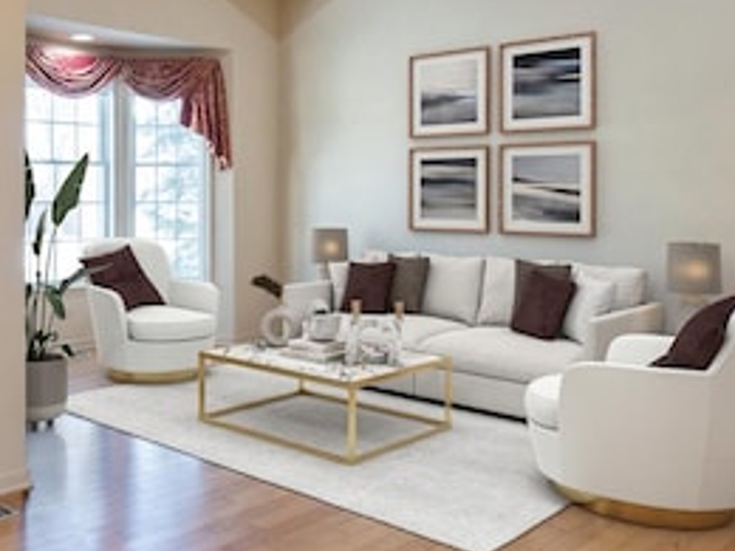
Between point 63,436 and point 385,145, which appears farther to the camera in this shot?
point 385,145

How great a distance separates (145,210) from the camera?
7.12 meters

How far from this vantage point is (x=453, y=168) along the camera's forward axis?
6.61m

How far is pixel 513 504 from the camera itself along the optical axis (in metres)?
3.92

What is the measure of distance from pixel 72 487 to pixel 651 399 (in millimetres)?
2423

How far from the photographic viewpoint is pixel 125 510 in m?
3.50

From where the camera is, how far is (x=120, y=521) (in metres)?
3.38

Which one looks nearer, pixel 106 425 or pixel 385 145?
pixel 106 425

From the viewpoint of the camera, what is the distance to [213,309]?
6.34m

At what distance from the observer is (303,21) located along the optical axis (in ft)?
23.7

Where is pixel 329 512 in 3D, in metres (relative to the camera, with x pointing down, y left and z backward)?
(0.98, 0.19, -3.67)

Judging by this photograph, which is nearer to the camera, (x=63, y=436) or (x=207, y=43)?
(x=63, y=436)

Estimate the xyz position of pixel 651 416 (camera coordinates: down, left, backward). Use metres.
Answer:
(0.53, -1.04, -3.70)

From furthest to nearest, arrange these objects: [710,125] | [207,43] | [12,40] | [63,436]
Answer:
1. [207,43]
2. [710,125]
3. [63,436]
4. [12,40]

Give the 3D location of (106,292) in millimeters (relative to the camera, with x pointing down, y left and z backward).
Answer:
(133, 1854, -5728)

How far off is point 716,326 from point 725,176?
225cm

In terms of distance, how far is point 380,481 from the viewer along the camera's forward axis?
13.4 feet

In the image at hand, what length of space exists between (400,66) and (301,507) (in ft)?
13.4

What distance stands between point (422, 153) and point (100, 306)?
2.76 meters

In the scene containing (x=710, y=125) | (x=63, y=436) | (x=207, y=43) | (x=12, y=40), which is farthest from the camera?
(x=207, y=43)

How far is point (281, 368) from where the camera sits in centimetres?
456

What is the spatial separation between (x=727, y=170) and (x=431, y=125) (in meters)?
1.97

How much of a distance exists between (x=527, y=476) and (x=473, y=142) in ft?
9.59
